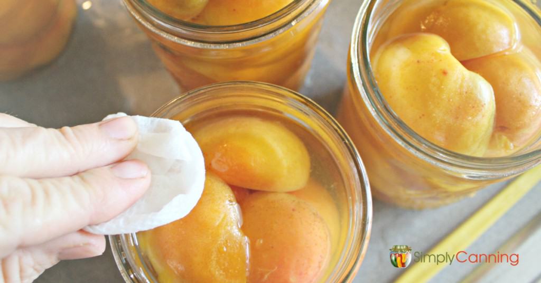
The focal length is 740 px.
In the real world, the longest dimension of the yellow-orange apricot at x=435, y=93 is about 5.1 centimetres.
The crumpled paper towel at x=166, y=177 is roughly 3.8 centimetres across.
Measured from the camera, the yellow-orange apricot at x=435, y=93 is 26.3 centimetres away.
